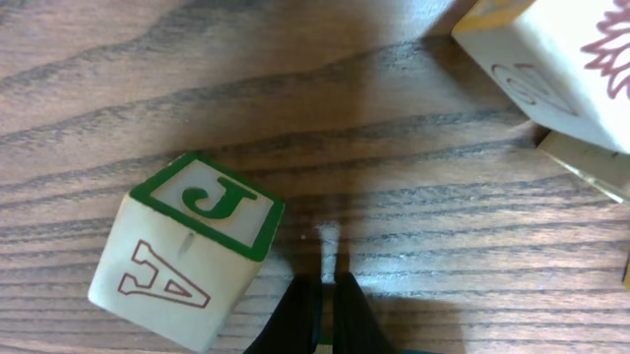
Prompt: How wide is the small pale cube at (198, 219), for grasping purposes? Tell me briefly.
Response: My estimate is 0.029 meters.

